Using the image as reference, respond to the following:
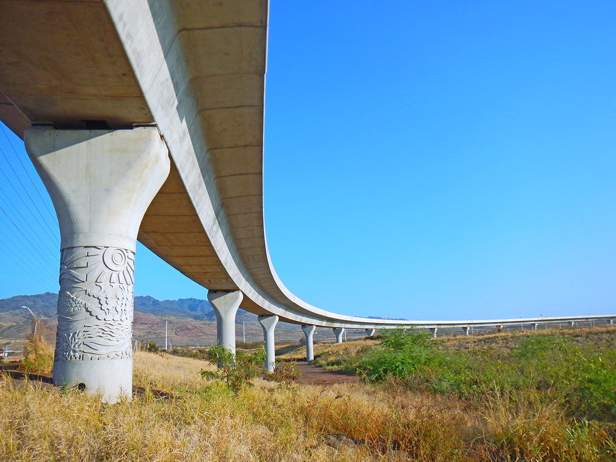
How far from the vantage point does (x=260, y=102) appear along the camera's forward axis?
841 centimetres

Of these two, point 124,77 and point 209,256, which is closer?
point 124,77

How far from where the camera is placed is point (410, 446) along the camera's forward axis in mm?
6363

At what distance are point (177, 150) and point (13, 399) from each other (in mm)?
5227

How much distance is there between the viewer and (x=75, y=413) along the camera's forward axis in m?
5.04

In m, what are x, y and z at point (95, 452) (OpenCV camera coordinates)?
(-2.25, 2.35, 4.42)

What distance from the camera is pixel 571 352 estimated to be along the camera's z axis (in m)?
10.1

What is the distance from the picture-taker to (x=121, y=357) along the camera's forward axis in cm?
716

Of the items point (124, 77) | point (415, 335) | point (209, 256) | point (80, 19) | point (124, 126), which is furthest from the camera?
point (415, 335)

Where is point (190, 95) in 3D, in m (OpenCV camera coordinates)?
(-2.32, -2.67, 8.20)

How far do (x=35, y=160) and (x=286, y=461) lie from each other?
634cm

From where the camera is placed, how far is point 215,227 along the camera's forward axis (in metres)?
14.0

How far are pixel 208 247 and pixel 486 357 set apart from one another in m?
11.0

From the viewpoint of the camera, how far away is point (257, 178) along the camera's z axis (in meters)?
11.8

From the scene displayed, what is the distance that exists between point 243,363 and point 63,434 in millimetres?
6122

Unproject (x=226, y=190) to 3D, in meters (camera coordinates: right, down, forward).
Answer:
(-2.47, -1.23, 12.58)

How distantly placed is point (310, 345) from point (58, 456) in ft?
182

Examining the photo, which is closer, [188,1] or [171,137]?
[188,1]

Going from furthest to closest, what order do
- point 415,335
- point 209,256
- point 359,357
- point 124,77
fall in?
point 359,357
point 415,335
point 209,256
point 124,77

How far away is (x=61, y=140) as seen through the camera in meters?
7.20

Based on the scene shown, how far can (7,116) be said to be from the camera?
7.52 meters

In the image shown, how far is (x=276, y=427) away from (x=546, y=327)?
234 feet

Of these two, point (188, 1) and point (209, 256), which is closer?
point (188, 1)
